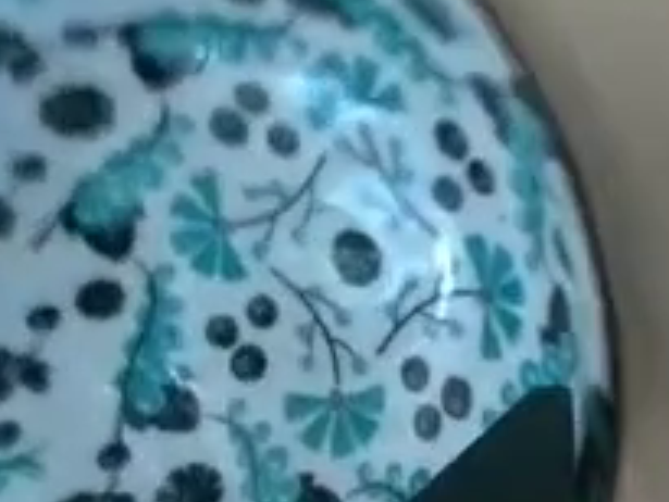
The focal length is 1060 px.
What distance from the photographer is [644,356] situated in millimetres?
154

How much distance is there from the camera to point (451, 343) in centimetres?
15.9

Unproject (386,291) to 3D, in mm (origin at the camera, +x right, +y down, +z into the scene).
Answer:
(9, 6, 167)

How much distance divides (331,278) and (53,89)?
0.049 m

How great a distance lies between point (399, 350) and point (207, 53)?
0.175 ft

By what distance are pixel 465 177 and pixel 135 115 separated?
54 mm

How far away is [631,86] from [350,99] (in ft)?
0.137

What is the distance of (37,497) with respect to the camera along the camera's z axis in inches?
6.76

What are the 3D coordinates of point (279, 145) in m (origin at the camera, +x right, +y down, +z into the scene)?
(-0.008, -0.016, 0.170)

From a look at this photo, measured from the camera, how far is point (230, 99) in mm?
170

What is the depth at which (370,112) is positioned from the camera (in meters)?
0.160

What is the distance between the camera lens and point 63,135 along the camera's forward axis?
0.569 feet

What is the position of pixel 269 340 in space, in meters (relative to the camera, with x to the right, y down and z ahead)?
(-0.010, 0.015, 0.179)

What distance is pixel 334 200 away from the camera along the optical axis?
6.65 inches

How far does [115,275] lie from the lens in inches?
7.23

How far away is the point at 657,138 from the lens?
14.5 centimetres

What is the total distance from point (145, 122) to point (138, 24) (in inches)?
0.68
